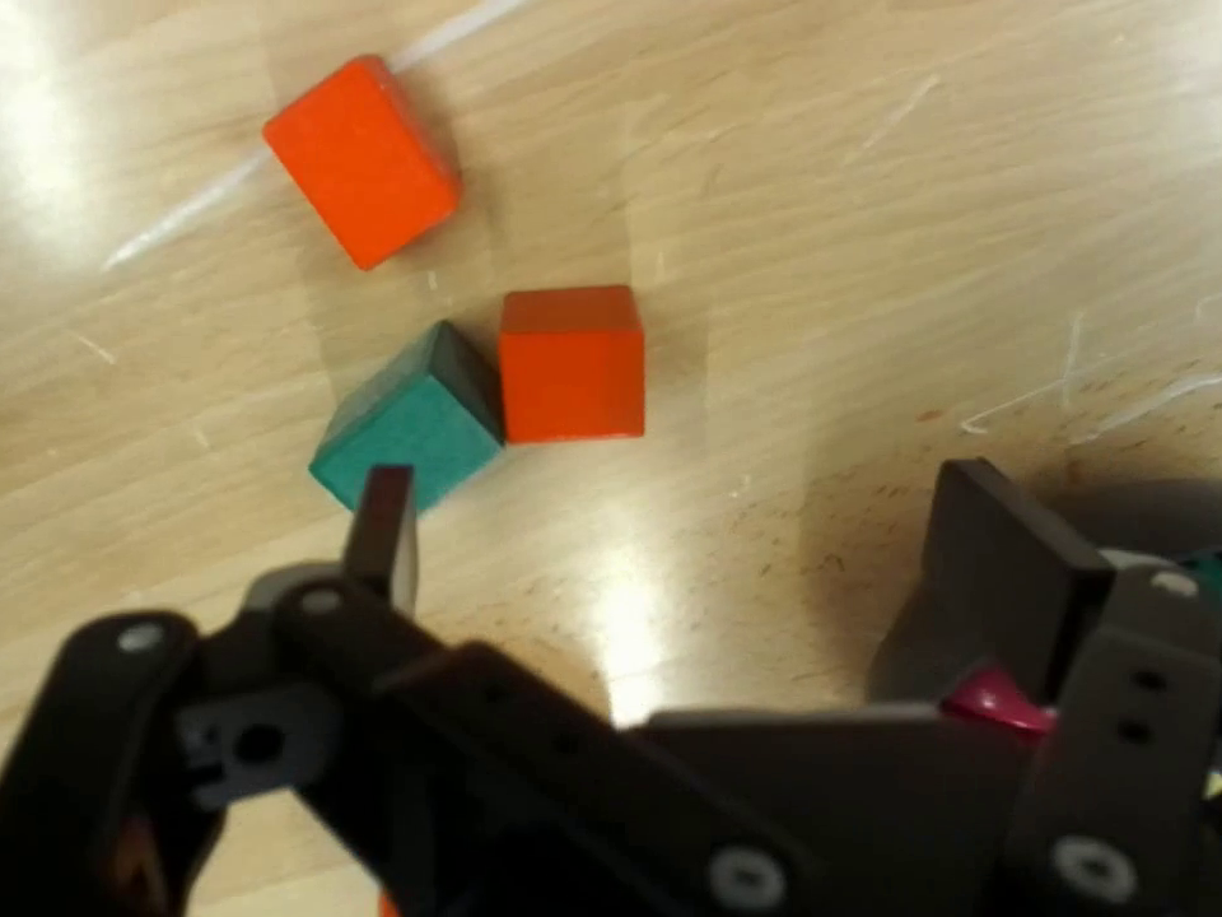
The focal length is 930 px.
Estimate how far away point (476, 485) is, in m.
0.265
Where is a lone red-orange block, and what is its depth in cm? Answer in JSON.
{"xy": [364, 167], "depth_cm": 19.9}
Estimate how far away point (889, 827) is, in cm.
8.1
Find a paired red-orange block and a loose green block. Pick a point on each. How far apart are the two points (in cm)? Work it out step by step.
Paired red-orange block: pixel (577, 383), depth ≈ 20.9 cm
Loose green block: pixel (411, 438), depth ≈ 20.7 cm
Gap across the image ≈ 3.9 cm
Depth gap = 20.9 − 20.7 = 0.2 cm
Distance = √(gap across the image² + depth gap²) = √(3.9² + 0.2²) = 3.9 cm
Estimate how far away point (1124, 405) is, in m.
0.248
